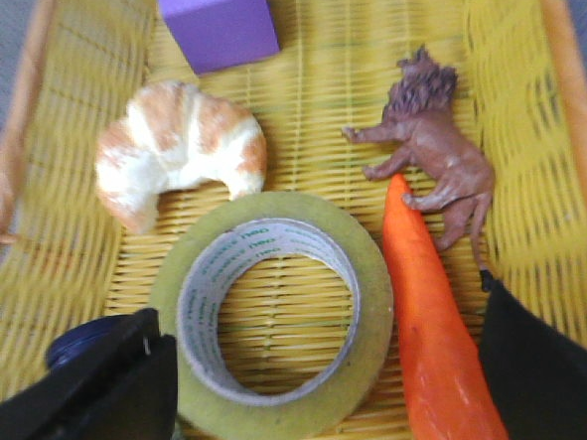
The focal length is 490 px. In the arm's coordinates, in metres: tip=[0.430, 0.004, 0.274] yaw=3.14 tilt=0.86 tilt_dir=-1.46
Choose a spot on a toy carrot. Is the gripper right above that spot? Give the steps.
Toy carrot: pixel (453, 415)
Where the gripper would land: (360, 394)
Gap right in the picture ≈ 0.036 m
Gap up in the picture ≈ -0.008 m
Picture right, in the arm's axes = (cos(yaw), sin(yaw)) = (cos(3.14), sin(3.14)) = (-1.000, 0.002)
Picture up, in the arm's axes = (-sin(yaw), cos(yaw)) = (-0.002, -1.000)
Move = gap right × picture right + gap up × picture up = 0.036 × (-1.000, 0.002) + (-0.008) × (-0.002, -1.000) = (-0.036, 0.008) m
Target = tip + move = (0.430, 0.004) + (-0.036, 0.008) = (0.394, 0.012) m
Length of the move = √((-0.036)² + 0.008²) = 0.037 m
Lined up (within 0.02 m)? 0.037 ≥ 0.02, so no
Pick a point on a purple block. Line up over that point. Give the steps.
Purple block: pixel (220, 23)
Where the gripper would land: (360, 394)
Gap right in the picture ≈ -0.068 m
Gap up in the picture ≈ 0.206 m
Picture right, in the arm's axes = (cos(yaw), sin(yaw)) = (cos(3.14), sin(3.14)) = (-1.000, 0.002)
Picture up, in the arm's axes = (-sin(yaw), cos(yaw)) = (-0.002, -1.000)
Move = gap right × picture right + gap up × picture up = -0.068 × (-1.000, 0.002) + 0.206 × (-0.002, -1.000) = (0.068, -0.206) m
Target = tip + move = (0.430, 0.004) + (0.068, -0.206) = (0.498, -0.202) m
Length of the move = √(0.068² + (-0.206)²) = 0.217 m
Lined up already (within 0.02 m)? 0.217 ≥ 0.02, so no
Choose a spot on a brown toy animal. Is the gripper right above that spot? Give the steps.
Brown toy animal: pixel (418, 113)
Where the gripper would land: (360, 394)
Gap right in the picture ≈ 0.040 m
Gap up in the picture ≈ 0.142 m
Picture right, in the arm's axes = (cos(yaw), sin(yaw)) = (cos(3.14), sin(3.14)) = (-1.000, 0.002)
Picture up, in the arm's axes = (-sin(yaw), cos(yaw)) = (-0.002, -1.000)
Move = gap right × picture right + gap up × picture up = 0.040 × (-1.000, 0.002) + 0.142 × (-0.002, -1.000) = (-0.040, -0.142) m
Target = tip + move = (0.430, 0.004) + (-0.040, -0.142) = (0.390, -0.138) m
Length of the move = √((-0.040)² + (-0.142)²) = 0.148 m
Lined up (within 0.02 m)? 0.148 ≥ 0.02, so no
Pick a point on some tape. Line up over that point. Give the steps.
Tape: pixel (254, 227)
Where the gripper would land: (360, 394)
Gap right in the picture ≈ -0.047 m
Gap up in the picture ≈ 0.078 m
Picture right, in the arm's axes = (cos(yaw), sin(yaw)) = (cos(3.14), sin(3.14)) = (-1.000, 0.002)
Picture up, in the arm's axes = (-sin(yaw), cos(yaw)) = (-0.002, -1.000)
Move = gap right × picture right + gap up × picture up = -0.047 × (-1.000, 0.002) + 0.078 × (-0.002, -1.000) = (0.047, -0.078) m
Target = tip + move = (0.430, 0.004) + (0.047, -0.078) = (0.477, -0.074) m
Length of the move = √(0.047² + (-0.078)²) = 0.091 m
Lined up already (within 0.02 m)? 0.091 ≥ 0.02, so no
